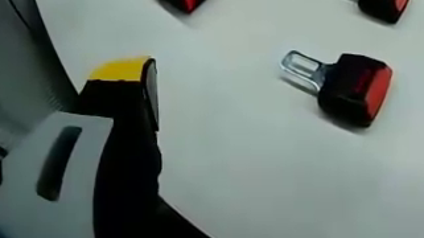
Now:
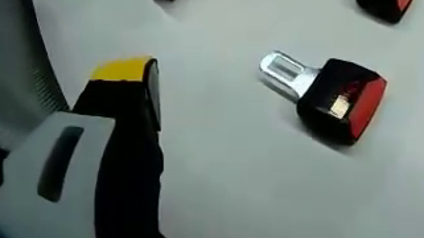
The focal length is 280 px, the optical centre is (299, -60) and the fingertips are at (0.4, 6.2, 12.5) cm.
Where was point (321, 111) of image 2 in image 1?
[341, 98]
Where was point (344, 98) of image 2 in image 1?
[359, 85]
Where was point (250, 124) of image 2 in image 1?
[274, 117]
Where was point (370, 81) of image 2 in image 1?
[379, 70]
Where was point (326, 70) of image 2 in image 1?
[341, 64]
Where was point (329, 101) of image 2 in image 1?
[346, 89]
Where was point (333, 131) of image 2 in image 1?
[351, 115]
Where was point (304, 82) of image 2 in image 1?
[321, 76]
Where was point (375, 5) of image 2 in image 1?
[375, 9]
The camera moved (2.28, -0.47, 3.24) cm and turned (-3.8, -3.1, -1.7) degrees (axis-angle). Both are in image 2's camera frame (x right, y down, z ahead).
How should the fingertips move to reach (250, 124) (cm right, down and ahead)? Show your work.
In image 1: (274, 117)
Lens distortion: too large to triangulate
Depth by eye ≈ 16.8 cm
Right of the camera ≈ -3.6 cm
Down from the camera ≈ 13.3 cm
From the fingertips = (right, down, depth) - fingertips = (-3.6, 13.3, 16.8) - (0.4, 6.2, 12.5) = (-4.0, 7.1, 4.3) cm
If I closed now, would that point be between the fingertips? no
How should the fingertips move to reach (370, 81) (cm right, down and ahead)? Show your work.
In image 1: (379, 70)
Lens distortion: noticeable, but triangulation still works here
Without the rotation = (379, 70) rotated by (3.8, 3.1, 1.7) degrees = (390, 52)
Shift in y = 52 - 81 = -29 px
Pixels from centre = 52 - (-60) = 112 px
Depth = (focal length · move down - pixels from centre · move ahead) / shift = (280 · (-0.47) - 112 · 3.24) / (-29) = (-131.6 - 362.88) / (-29) = -494.48 / (-29) = 17.1 cm
Right of the camera ≈ 4.9 cm
Down from the camera ≈ 9.7 cm
From the fingertips = (right, down, depth) - fingertips = (4.9, 9.7, 17.1) - (0.4, 6.2, 12.5) = (4.5, 3.5, 4.6) cm
If I closed now, would that point be between the fingertips? no
